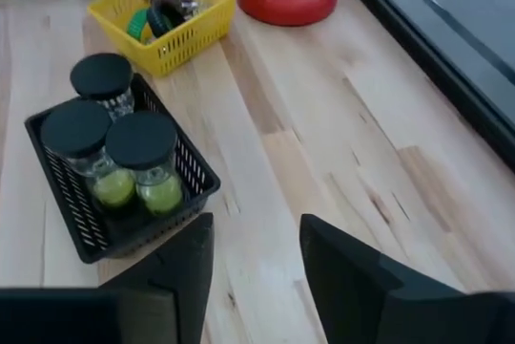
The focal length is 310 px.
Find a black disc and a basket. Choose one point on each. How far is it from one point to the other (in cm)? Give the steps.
Black disc: pixel (142, 134), depth ≈ 20.5 cm
Basket: pixel (108, 235), depth ≈ 27.4 cm
Gap across the image ≈ 9.5 cm
Depth gap = 27.4 - 20.5 = 6.9 cm
Total distance = √(gap across the image² + depth gap²) = √(9.5² + 6.9²) = 11.7 cm
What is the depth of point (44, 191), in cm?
29.9
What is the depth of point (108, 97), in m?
0.229
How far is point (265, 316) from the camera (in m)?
0.241
